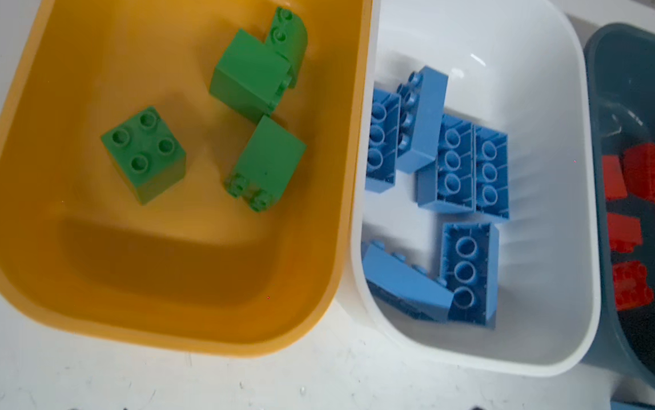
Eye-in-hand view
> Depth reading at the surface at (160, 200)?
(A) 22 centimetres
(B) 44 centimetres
A
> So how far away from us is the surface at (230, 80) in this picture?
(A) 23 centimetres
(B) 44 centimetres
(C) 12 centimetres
A
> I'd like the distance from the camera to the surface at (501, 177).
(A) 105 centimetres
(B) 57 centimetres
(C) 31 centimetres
C
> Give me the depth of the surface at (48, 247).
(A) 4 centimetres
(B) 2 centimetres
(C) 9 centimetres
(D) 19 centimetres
D
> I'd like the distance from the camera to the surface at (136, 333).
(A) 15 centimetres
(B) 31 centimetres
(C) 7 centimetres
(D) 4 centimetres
A
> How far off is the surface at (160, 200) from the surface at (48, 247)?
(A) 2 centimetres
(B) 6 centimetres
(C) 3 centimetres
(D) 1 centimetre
B
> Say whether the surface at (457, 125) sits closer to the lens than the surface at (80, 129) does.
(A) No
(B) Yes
A
